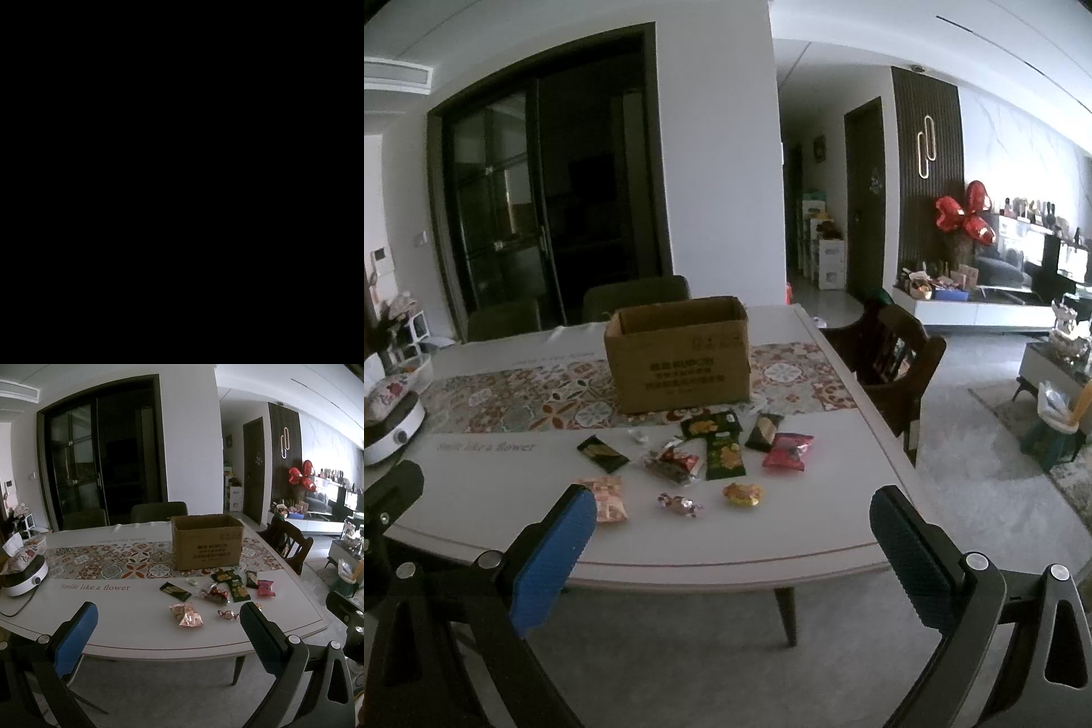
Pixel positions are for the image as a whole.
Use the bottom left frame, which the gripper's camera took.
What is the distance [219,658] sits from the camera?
0.969 ft

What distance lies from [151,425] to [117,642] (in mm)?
1910

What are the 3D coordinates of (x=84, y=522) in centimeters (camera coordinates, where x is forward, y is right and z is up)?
(105.3, -66.9, 17.6)

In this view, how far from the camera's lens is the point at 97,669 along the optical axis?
784 mm

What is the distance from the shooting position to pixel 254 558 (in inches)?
25.17

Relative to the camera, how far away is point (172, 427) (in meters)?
1.40

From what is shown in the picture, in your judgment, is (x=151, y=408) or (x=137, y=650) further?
(x=151, y=408)

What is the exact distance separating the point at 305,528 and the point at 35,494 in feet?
13.20

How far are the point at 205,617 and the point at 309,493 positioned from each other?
10.490 feet

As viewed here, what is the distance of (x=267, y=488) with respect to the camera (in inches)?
102.03

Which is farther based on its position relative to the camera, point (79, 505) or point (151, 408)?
point (79, 505)

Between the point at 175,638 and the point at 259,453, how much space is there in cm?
339.8

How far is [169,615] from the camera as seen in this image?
410mm

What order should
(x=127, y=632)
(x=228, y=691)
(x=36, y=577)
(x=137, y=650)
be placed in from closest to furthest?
(x=137, y=650) < (x=127, y=632) < (x=36, y=577) < (x=228, y=691)

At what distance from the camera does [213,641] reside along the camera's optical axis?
333 mm

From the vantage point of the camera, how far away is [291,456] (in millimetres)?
2172

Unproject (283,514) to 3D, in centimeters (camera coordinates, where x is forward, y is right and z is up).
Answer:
(224.7, 153.6, 49.5)
